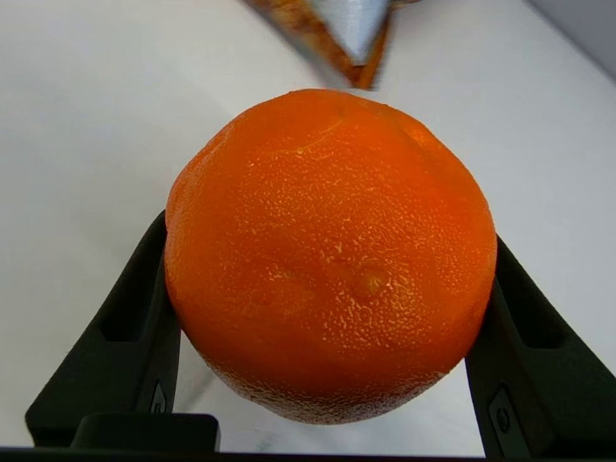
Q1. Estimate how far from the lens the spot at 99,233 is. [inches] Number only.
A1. 8.9

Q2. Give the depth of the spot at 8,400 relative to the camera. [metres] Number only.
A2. 0.193

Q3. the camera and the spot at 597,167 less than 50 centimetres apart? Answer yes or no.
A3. Yes.

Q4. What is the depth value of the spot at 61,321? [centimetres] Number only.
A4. 21.0

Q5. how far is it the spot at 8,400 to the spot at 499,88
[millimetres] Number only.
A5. 400

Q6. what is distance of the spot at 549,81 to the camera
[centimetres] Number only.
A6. 36.0

